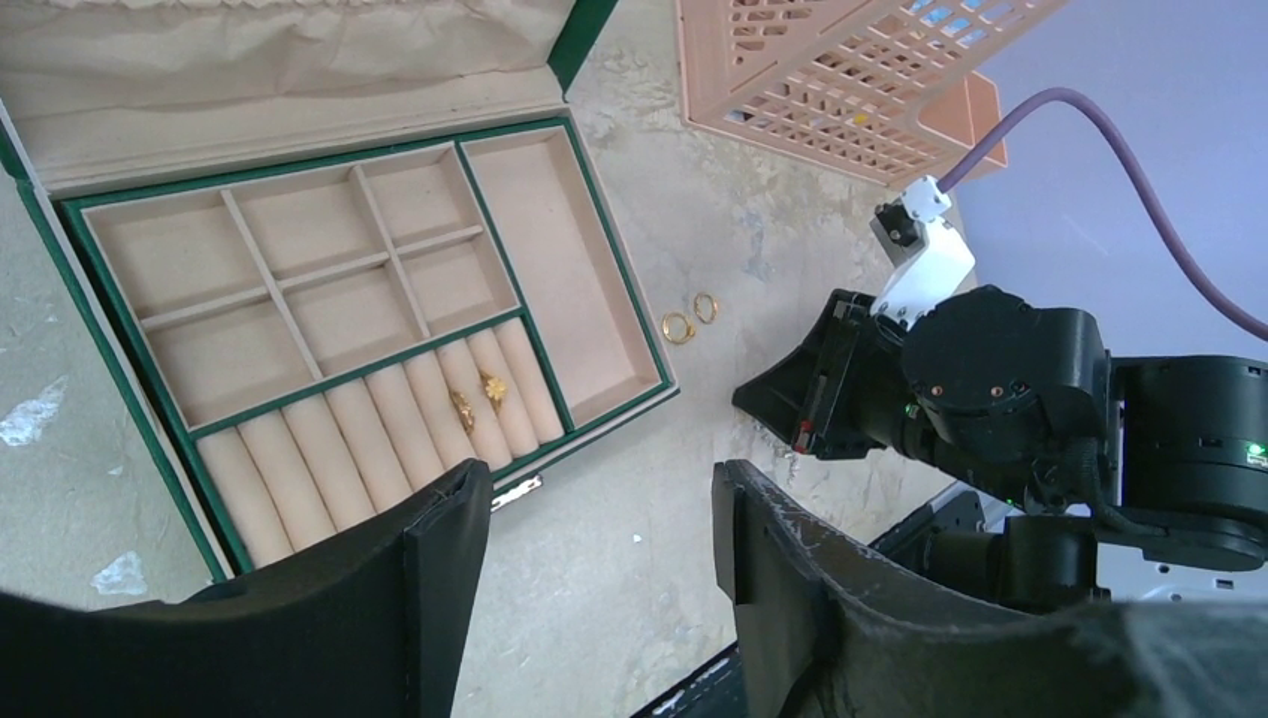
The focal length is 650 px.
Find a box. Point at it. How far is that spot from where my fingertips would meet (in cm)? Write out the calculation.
Where the fingertips would meet: at (609, 474), depth ≈ 14.8 cm
Box: at (328, 228), depth ≈ 27.5 cm
Ahead = object depth - fingertip depth = 27.5 - 14.8 = 12.7 cm
Right of the fingertips ≈ -12.8 cm
Down from the fingertips ≈ -8.4 cm
Straight-line distance = √(ahead² + right² + down²) = √(12.7² + (-12.8)² + (-8.4)²) = 19.9 cm
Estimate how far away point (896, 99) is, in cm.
46.1
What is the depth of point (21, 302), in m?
0.245
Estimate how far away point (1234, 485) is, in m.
0.241
